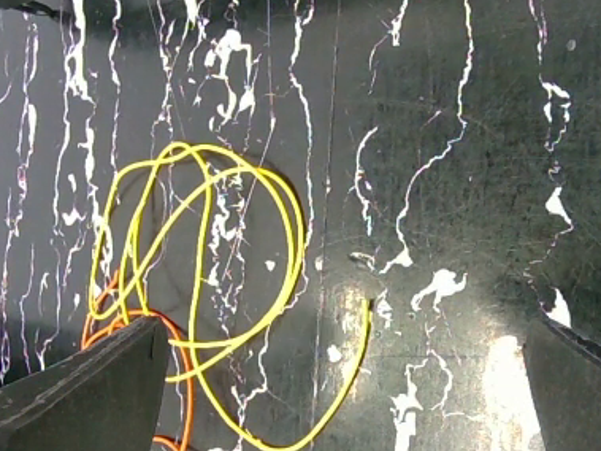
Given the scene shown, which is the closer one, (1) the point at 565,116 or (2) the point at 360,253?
(1) the point at 565,116

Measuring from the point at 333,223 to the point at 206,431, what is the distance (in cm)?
12.0

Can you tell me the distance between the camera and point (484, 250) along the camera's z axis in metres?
0.201

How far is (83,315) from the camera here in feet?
1.183

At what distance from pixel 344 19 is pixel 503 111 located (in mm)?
79

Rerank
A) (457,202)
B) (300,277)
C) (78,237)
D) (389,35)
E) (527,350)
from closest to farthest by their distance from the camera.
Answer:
(527,350), (457,202), (389,35), (300,277), (78,237)

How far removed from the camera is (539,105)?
0.628 ft

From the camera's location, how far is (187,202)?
290 millimetres

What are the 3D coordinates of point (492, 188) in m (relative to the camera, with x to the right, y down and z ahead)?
(0.063, -0.012, 0.201)

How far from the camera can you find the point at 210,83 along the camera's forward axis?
296 millimetres

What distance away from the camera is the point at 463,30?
8.28 inches

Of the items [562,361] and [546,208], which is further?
[546,208]

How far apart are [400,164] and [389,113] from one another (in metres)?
0.020

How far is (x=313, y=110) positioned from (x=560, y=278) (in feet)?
0.390

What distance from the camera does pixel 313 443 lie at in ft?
0.808

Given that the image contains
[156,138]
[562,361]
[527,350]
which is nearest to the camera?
[562,361]

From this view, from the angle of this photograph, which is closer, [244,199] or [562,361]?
[562,361]

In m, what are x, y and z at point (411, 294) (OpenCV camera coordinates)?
(0.040, 0.025, 0.219)

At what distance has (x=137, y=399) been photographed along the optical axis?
0.129 m

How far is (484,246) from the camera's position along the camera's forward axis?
20.1cm

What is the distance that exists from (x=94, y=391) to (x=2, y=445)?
0.028 m

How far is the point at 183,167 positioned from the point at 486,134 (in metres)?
0.157

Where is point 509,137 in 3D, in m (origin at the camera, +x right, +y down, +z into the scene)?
(0.068, -0.028, 0.197)
